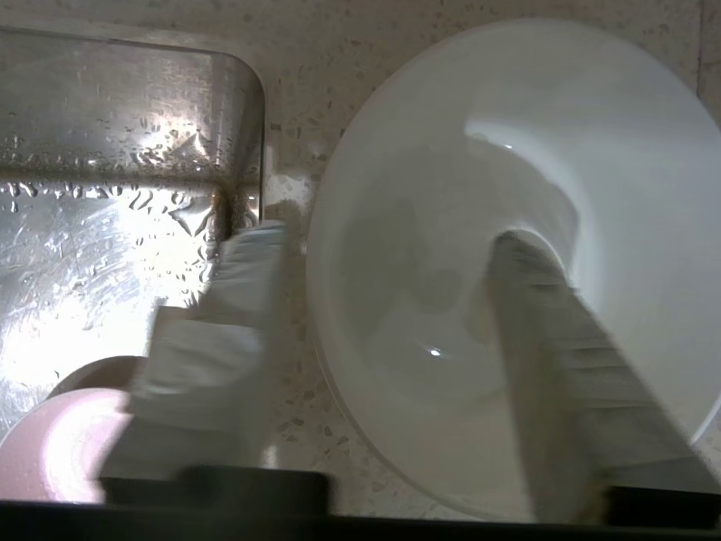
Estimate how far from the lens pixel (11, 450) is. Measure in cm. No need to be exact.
31 cm
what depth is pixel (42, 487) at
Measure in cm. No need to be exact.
31 cm
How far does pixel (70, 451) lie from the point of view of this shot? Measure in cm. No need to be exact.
31 cm
